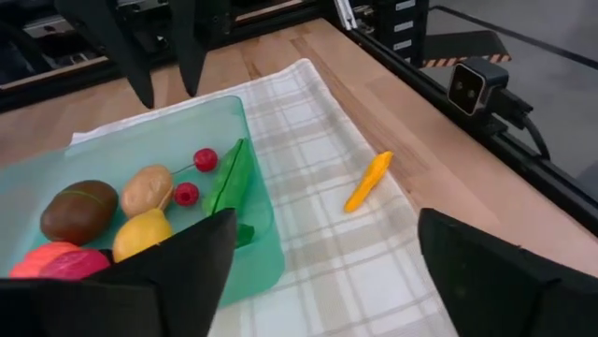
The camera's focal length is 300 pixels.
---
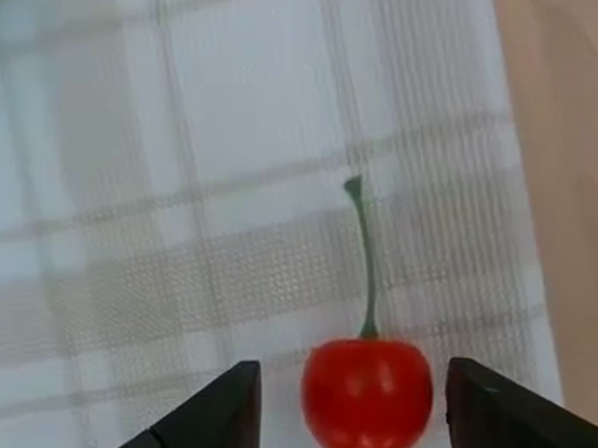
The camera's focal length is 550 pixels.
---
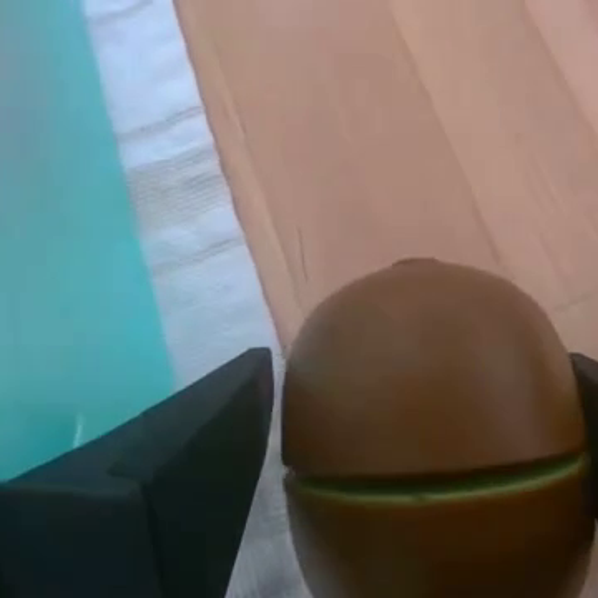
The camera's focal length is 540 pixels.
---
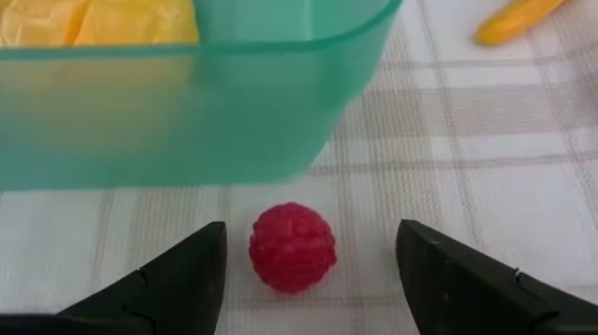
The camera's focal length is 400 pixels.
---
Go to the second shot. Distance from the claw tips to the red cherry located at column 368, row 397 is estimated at 10 mm.
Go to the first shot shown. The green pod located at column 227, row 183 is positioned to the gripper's left.
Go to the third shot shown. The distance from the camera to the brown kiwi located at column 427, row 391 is 81 mm.
